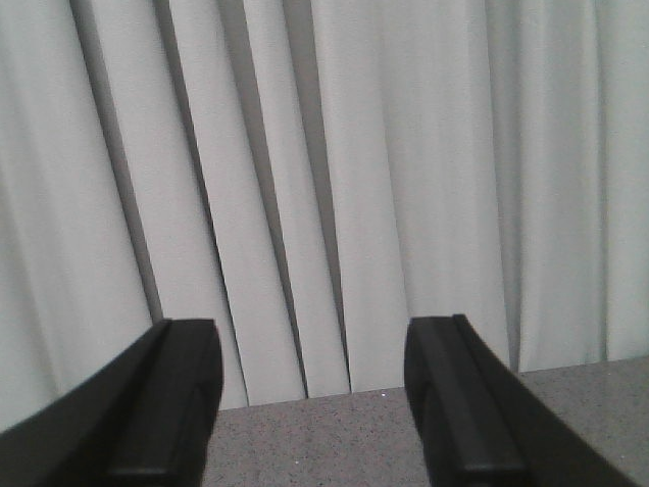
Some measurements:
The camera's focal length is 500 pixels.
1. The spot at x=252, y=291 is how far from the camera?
about 0.653 meters
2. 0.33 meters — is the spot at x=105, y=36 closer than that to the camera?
nope
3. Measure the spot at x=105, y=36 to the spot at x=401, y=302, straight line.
about 0.490 meters
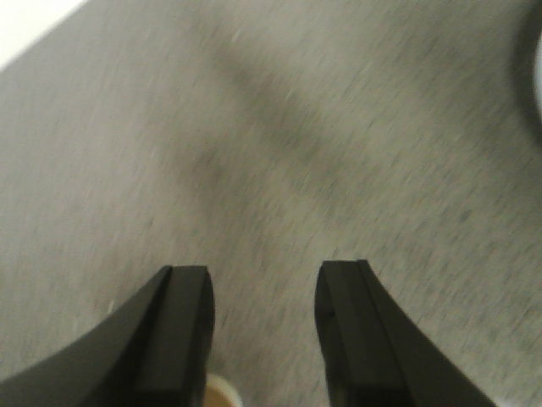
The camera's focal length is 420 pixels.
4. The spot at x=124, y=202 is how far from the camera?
about 0.397 meters
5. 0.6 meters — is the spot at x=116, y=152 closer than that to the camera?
yep
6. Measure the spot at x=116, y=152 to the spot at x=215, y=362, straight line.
about 0.216 meters
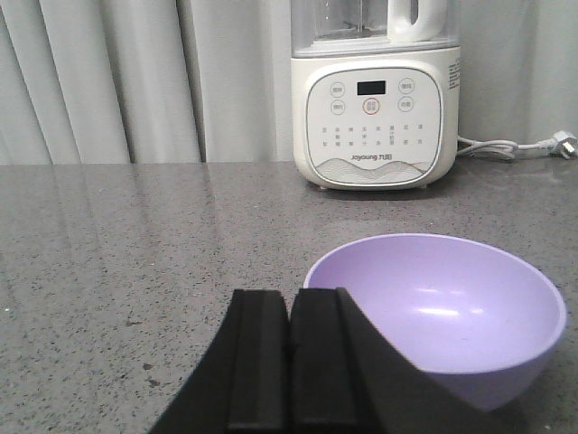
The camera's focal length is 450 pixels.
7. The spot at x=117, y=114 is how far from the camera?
about 0.757 meters
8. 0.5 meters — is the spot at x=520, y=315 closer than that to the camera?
yep
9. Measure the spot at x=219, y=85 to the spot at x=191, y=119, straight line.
about 0.079 meters
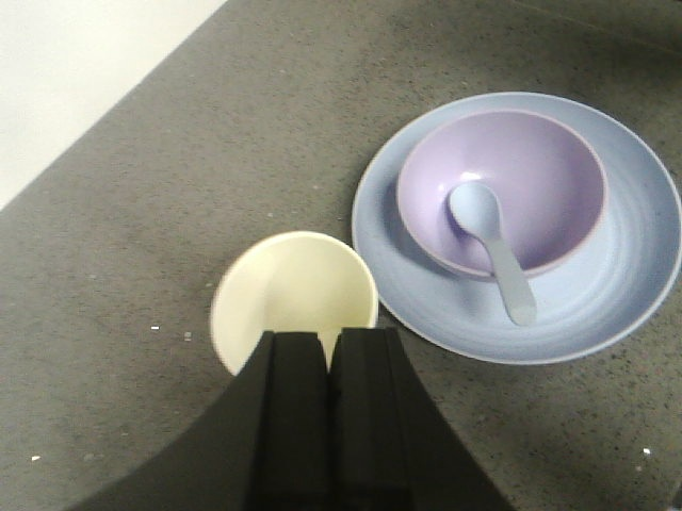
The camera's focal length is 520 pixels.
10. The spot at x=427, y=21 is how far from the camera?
about 0.528 meters
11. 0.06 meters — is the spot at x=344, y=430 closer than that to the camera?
nope
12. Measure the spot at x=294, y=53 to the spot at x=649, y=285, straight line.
about 0.389 meters
